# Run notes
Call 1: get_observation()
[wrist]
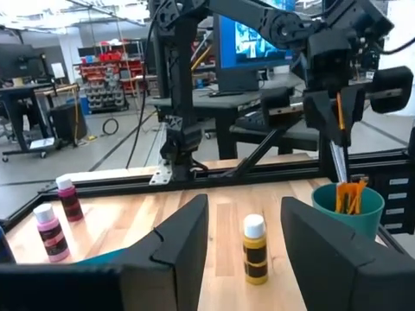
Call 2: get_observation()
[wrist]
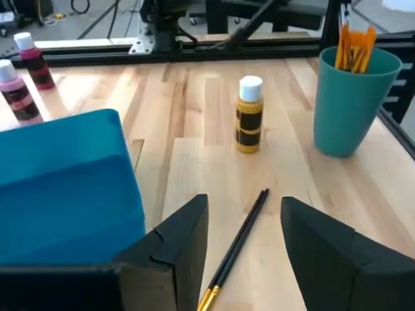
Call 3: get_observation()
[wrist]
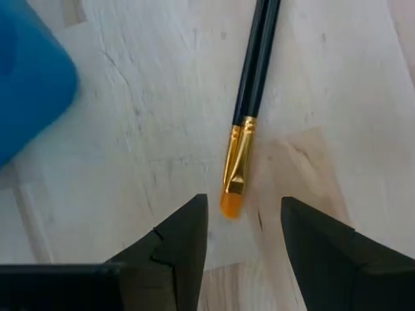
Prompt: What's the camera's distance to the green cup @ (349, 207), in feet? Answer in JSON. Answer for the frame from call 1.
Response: {"answer_ft": 1.1}

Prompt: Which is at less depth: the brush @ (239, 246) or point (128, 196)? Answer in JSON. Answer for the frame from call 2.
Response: {"answer": "brush @ (239, 246)"}

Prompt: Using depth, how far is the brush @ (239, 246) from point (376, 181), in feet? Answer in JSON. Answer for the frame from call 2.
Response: {"answer_ft": 0.6}

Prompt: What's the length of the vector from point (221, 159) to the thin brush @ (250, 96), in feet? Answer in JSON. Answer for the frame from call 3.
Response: {"answer_ft": 0.1}

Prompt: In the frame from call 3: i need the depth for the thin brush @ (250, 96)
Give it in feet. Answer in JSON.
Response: {"answer_ft": 0.4}

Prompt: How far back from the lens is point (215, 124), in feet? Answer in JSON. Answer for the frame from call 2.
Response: {"answer_ft": 1.4}

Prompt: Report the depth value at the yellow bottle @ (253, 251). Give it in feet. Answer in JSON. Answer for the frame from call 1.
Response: {"answer_ft": 1.2}

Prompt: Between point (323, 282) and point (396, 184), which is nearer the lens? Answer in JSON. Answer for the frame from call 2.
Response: {"answer": "point (323, 282)"}

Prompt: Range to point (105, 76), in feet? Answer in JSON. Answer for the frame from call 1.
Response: {"answer_ft": 17.3}

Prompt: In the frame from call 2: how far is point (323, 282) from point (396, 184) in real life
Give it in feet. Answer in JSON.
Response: {"answer_ft": 1.0}

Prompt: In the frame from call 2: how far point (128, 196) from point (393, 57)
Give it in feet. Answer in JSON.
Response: {"answer_ft": 1.1}

